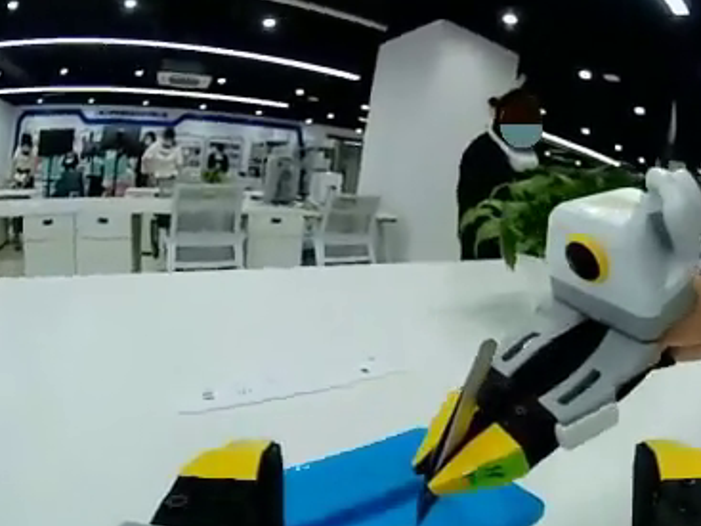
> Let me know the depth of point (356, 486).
Roughly 0.26 metres from the viewpoint.
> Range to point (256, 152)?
I'd say 5.71 metres.
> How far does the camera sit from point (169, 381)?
0.43 metres, roughly.
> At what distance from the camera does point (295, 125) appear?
That's 5.89 metres.
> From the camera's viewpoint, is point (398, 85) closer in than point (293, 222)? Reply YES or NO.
NO
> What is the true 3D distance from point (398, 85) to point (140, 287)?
It's about 3.41 metres.
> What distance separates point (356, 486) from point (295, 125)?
They're about 6.12 metres apart.
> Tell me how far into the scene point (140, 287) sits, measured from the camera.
0.78 metres, roughly.
